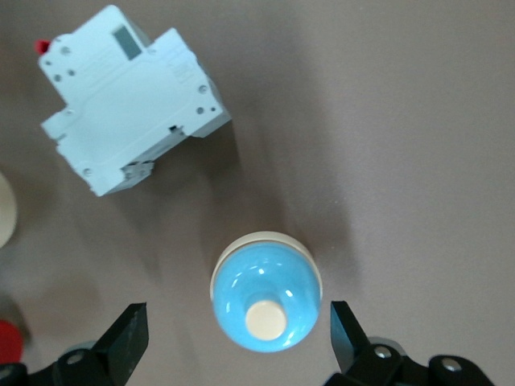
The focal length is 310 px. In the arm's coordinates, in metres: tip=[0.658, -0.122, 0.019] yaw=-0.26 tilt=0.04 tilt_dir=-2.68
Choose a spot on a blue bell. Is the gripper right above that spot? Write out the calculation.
Blue bell: pixel (265, 301)
Going straight down, the gripper lands at: (238, 307)
Offset right in the image ≈ 0.014 m
Offset up in the image ≈ 0.010 m
Image right, in the arm's axes = (cos(yaw), sin(yaw)) = (cos(-0.26), sin(-0.26)) = (0.966, -0.257)
Image up, in the arm's axes = (-sin(yaw), cos(yaw)) = (0.257, 0.966)
Move = offset right · image right + offset up · image up = 0.014 · (0.966, -0.257) + 0.010 · (0.257, 0.966) = (0.016, 0.006) m
Target = tip + move = (0.658, -0.122) + (0.016, 0.006) = (0.674, -0.116) m
Length of the move = √(0.016² + 0.006²) = 0.017 m
Lined up (within 0.02 m)? 0.017 < 0.02, so yes
